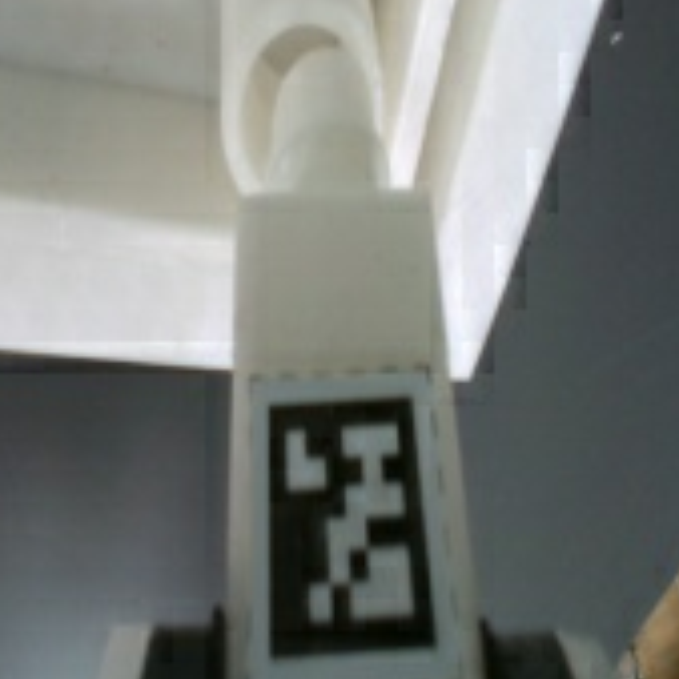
Does the spot at pixel (66, 227) appear deeper in the image than the spot at pixel (447, 291)? Return a boolean. False
How far into the scene is the spot at pixel (122, 78), counting from the camera? Use a full sentence. The camera depth at the spot at pixel (122, 78) is 0.147 metres.
Say the depth of the spot at pixel (66, 50). Use a full sentence. In this image, the depth of the spot at pixel (66, 50) is roughly 0.142 metres.
how far is the spot at pixel (66, 50) from the spot at pixel (447, 291) in real life
Use a full sentence. Measured point to point, the spot at pixel (447, 291) and the spot at pixel (66, 50) are 0.093 metres apart.
